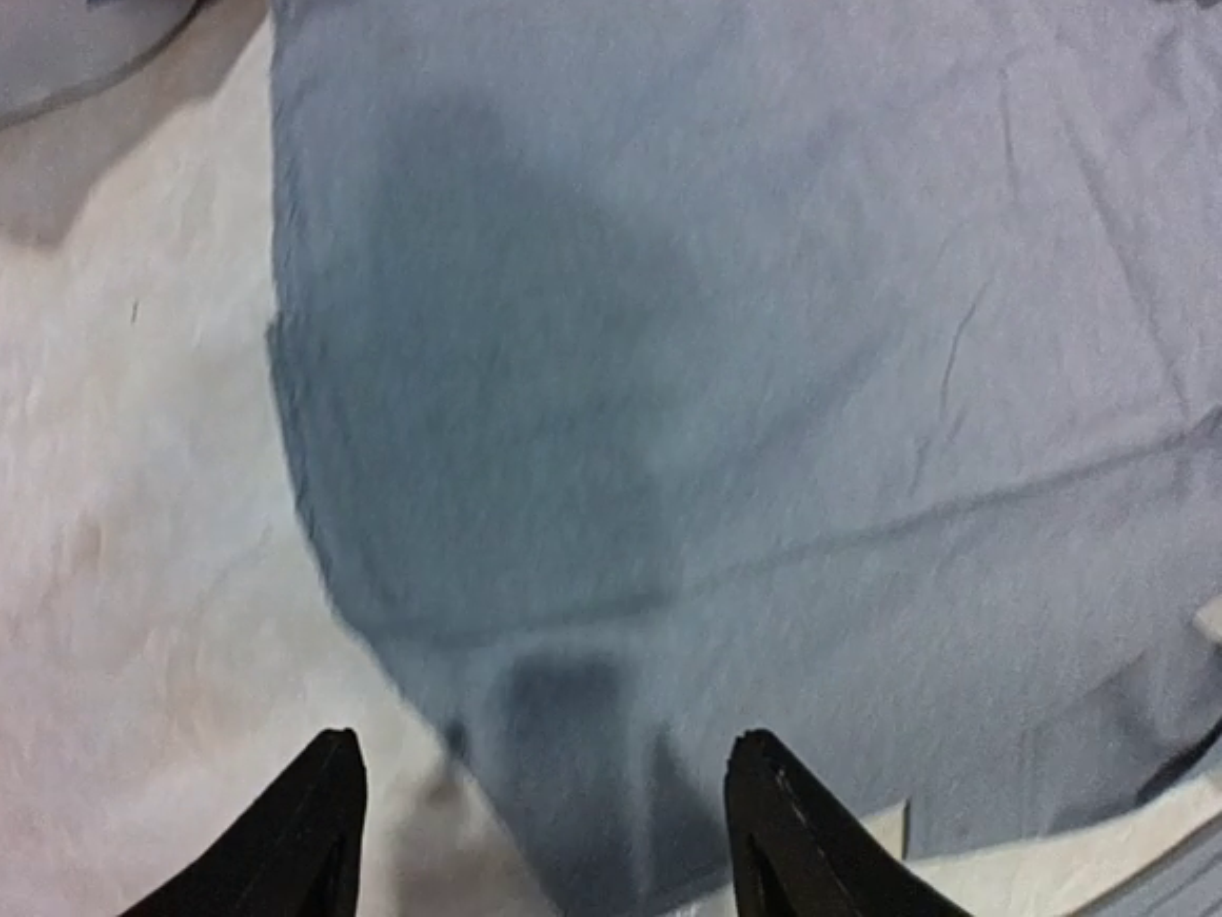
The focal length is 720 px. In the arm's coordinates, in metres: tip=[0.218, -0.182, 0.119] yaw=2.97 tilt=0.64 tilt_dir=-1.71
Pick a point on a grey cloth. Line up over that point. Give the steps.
Grey cloth: pixel (746, 332)
Spot straight below the gripper: (554, 653)
Gap right in the image ≈ 0.063 m
Gap up in the image ≈ 0.102 m
Image right, in the arm's axes = (cos(yaw), sin(yaw)) = (cos(2.97), sin(2.97)) = (-0.985, 0.171)
Image up, in the arm's axes = (-sin(yaw), cos(yaw)) = (-0.171, -0.985)
Move = gap right · image right + gap up · image up = 0.063 · (-0.985, 0.171) + 0.102 · (-0.171, -0.985) = (-0.079, -0.090) m
New position = tip + move = (0.218, -0.182) + (-0.079, -0.090) = (0.139, -0.272) m
Length of the move = √((-0.079)² + (-0.090)²) = 0.120 m
Lined up already (within 0.02 m)? 0.120 ≥ 0.02, so no
